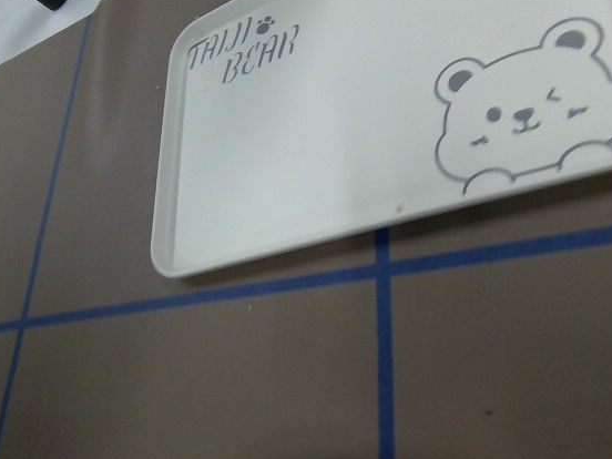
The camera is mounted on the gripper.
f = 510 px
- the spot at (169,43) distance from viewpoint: 563 mm
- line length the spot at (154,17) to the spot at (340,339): 453 mm
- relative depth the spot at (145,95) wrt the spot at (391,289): 225 mm
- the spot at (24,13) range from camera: 1099 mm
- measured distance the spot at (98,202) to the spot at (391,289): 345 mm
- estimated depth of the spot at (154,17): 597 mm
